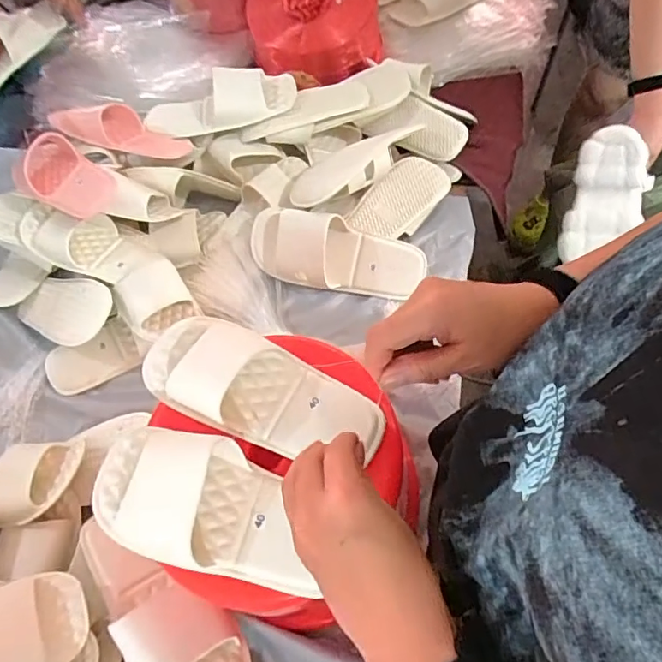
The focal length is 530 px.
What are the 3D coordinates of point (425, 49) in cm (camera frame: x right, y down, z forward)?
(19.8, -59.0, 106.5)

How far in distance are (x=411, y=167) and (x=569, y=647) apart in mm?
789

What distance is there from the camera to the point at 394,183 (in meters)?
0.863

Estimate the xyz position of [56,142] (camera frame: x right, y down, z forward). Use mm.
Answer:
(-465, -321, 902)

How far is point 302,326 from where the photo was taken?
2.747ft

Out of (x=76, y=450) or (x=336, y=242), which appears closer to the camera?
(x=76, y=450)

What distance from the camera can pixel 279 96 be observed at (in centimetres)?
93.9

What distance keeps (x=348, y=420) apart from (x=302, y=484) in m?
0.155

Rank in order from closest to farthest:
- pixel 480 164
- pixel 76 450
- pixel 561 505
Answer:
pixel 561 505 < pixel 76 450 < pixel 480 164

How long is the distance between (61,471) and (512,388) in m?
0.591

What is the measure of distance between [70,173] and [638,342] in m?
0.848

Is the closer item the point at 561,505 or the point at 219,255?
the point at 561,505

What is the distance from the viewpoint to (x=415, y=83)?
0.975m

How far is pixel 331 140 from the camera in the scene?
97.1 centimetres

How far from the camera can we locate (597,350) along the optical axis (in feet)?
0.799

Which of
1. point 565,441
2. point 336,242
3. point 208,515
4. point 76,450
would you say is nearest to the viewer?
point 565,441

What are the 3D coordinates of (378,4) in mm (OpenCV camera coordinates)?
(103, -712, 1110)

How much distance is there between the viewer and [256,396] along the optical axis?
1.670ft

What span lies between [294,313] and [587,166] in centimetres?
53.7

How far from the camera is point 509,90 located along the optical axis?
1.031 metres

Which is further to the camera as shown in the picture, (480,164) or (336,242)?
(480,164)

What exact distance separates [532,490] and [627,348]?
8.3 centimetres

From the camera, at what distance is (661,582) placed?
0.171m
